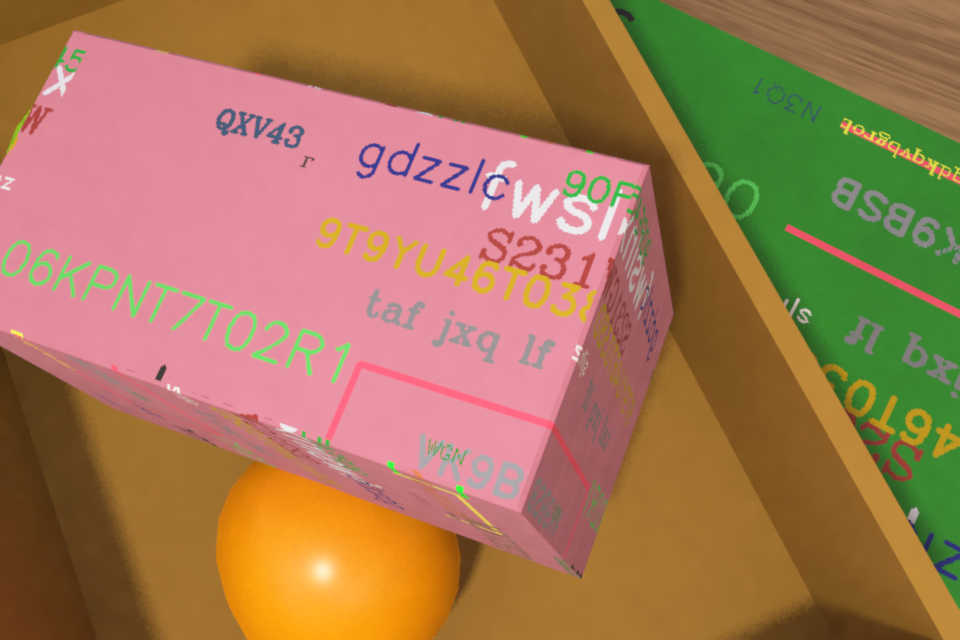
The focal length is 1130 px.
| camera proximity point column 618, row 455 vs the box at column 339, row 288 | the box at column 339, row 288 |
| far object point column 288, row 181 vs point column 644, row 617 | point column 644, row 617 |
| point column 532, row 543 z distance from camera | 22 cm |
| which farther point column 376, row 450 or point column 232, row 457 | point column 232, row 457 |
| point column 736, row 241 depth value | 28 cm |
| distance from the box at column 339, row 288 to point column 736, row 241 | 12 cm |
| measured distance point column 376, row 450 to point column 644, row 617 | 15 cm |
